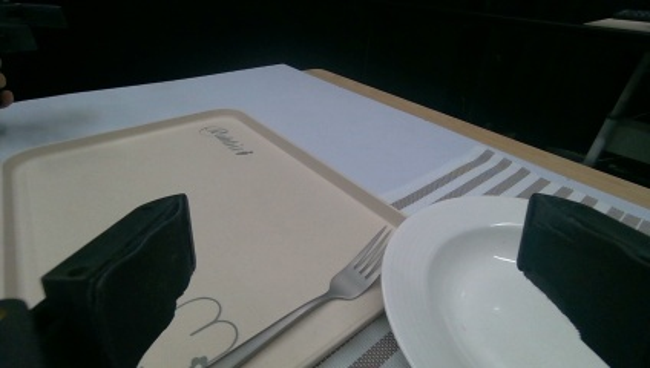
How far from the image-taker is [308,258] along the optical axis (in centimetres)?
25.8

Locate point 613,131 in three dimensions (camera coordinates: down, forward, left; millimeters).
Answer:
(-215, 1347, -1180)

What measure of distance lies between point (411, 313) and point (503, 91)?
167.3 cm

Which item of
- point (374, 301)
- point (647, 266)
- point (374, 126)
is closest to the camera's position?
point (647, 266)

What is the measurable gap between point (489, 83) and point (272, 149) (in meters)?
1.510

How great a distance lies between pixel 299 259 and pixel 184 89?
460mm

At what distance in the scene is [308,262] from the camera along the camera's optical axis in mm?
254

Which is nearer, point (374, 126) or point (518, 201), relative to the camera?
point (518, 201)

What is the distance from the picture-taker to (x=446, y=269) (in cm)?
23.0

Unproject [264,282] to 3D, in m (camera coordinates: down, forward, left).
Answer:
(0.070, 0.235, 0.042)

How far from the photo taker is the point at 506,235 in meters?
0.255

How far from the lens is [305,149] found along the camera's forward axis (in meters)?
0.414

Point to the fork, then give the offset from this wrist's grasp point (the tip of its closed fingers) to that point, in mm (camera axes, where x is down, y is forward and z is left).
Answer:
(330, 295), offset (69, 114, 5)

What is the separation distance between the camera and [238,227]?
284mm

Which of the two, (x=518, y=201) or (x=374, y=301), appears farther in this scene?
(x=518, y=201)

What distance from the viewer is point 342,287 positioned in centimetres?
23.3

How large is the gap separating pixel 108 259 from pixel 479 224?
25.3 cm

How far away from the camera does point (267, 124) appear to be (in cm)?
47.2
